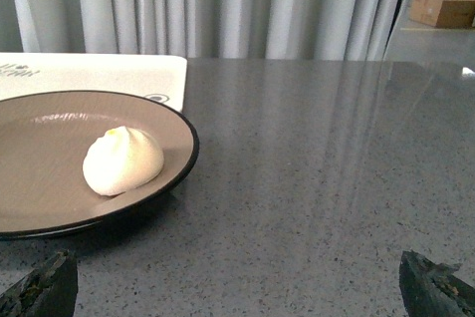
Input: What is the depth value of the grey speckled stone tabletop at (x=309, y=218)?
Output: around 30.6 cm
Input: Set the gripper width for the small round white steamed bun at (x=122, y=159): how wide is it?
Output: around 5.7 cm
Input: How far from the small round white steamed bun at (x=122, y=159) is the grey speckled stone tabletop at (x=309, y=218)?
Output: around 14.9 cm
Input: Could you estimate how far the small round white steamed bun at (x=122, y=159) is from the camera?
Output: around 25.8 cm
